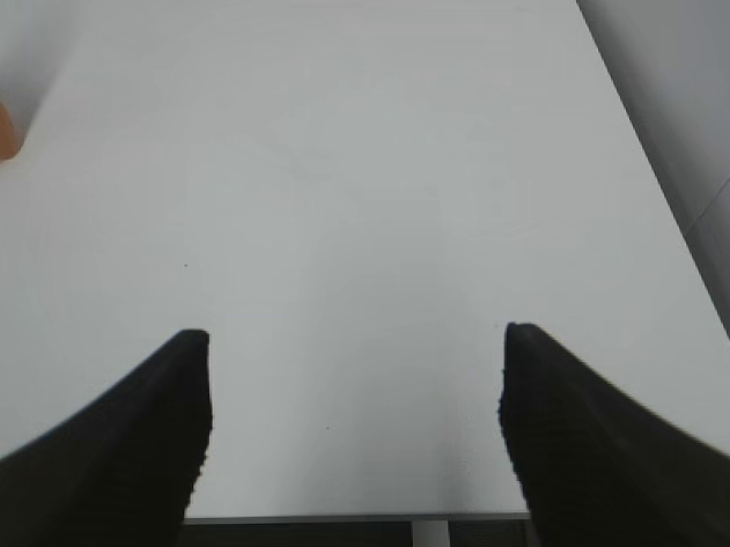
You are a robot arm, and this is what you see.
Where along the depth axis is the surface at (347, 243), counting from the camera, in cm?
42.2 cm
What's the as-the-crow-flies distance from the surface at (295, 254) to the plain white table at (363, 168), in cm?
10.4 cm
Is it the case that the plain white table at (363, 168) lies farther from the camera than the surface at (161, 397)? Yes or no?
Yes
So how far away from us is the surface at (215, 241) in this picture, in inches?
16.4 in
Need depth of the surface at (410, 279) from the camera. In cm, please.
40.6 cm
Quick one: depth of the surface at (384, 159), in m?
0.474 m
